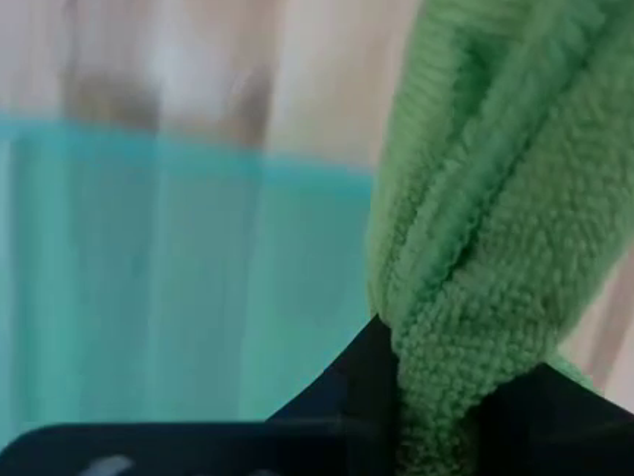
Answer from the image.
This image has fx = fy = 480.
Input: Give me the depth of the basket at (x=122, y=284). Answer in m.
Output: Its depth is about 0.219 m.
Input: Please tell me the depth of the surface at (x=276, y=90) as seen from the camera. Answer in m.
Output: Close to 0.195 m.
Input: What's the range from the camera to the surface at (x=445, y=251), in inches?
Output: The surface at (x=445, y=251) sits about 3.1 in away.
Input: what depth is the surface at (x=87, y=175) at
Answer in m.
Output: 0.205 m from the camera.
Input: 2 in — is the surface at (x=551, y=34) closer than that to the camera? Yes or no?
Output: No
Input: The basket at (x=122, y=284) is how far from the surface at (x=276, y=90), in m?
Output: Estimated: 0.108 m.
